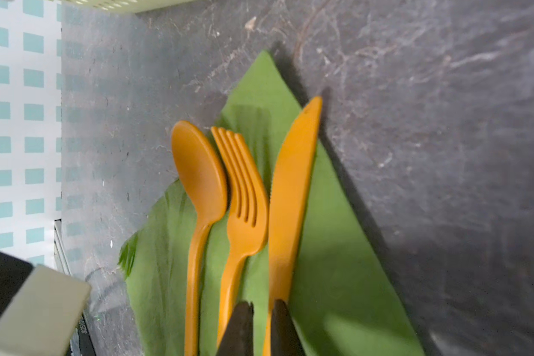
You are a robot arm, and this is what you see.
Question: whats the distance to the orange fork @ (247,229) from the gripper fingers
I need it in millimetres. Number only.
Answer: 31

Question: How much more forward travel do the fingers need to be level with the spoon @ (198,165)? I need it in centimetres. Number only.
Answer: 5.1

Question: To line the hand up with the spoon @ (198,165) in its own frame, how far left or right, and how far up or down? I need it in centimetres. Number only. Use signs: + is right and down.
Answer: -2.6, -2.7

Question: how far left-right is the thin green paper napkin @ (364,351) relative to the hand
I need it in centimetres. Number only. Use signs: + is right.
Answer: 3.0

